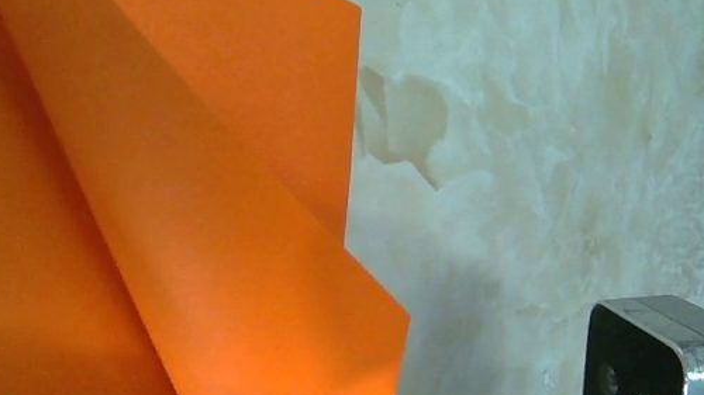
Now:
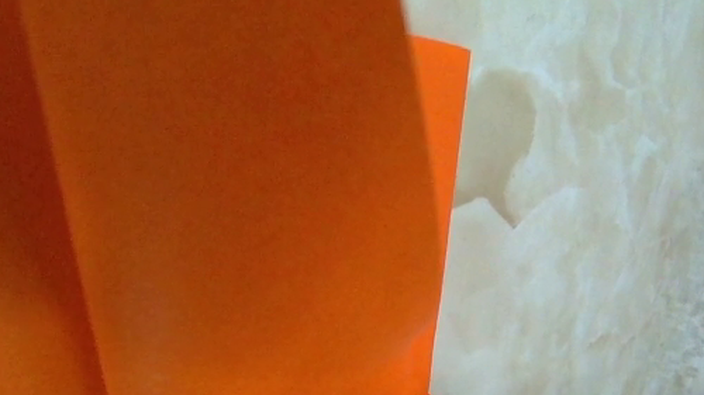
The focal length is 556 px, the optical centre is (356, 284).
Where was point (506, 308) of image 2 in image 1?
[434, 251]
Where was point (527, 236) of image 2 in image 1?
[448, 199]
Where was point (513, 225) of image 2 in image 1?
[435, 188]
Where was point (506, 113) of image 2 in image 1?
[423, 106]
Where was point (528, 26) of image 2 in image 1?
[437, 50]
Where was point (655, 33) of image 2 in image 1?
[551, 68]
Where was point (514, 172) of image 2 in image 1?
[433, 149]
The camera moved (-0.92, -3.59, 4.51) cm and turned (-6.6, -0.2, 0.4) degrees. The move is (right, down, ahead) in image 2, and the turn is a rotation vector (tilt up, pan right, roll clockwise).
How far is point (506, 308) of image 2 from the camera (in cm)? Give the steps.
Match in image 1: (434, 251)
Lens distortion: small
With the camera's turn undone = (434, 251) rotated by (6.6, 0.2, -0.4) degrees = (437, 185)
Shift in y = 185 - 308 = -123 px
Pixels from centre = 185 - 284 = -99 px
Depth = (focal length * move down - pixels from centre * move ahead) / shift = (556 * (-3.59) - (-99) * 4.51) / (-123) = (-1996.04 - (-446.49)) / (-123) = -1549.55 / (-123) = 12.6 cm
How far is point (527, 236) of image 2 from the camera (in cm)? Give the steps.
Match in image 1: (448, 199)
Lens distortion: small
With the camera's turn undone = (448, 199) rotated by (6.6, 0.2, -0.4) degrees = (451, 131)
Shift in y = 131 - 236 = -105 px
Pixels from centre = 131 - 284 = -153 px
Depth = (focal length * move down - pixels from centre * move ahead) / shift = (556 * (-3.59) - (-153) * 4.51) / (-105) = (-1996.04 - (-690.03)) / (-105) = -1306.01 / (-105) = 12.4 cm
